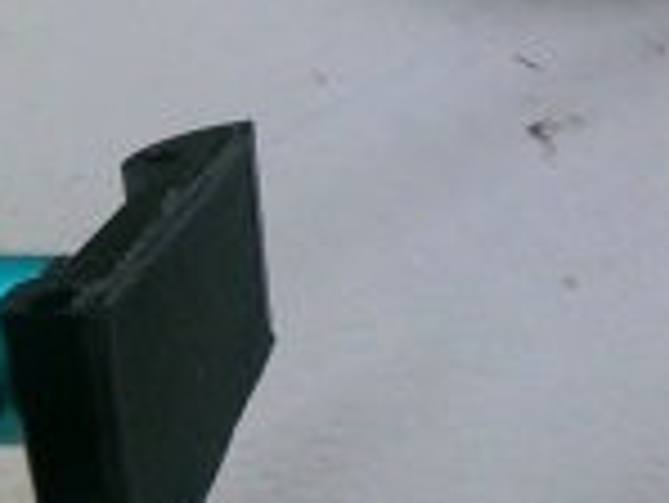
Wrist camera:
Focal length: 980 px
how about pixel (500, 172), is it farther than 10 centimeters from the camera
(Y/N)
Y

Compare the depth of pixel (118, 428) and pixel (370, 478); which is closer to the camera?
Pixel (118, 428) is the nearer one.

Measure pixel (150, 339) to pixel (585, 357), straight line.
Just about 10.9 centimeters.

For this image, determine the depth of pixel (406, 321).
Roughly 18.6 centimeters.

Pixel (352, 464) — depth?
It's about 16.8 centimeters away.

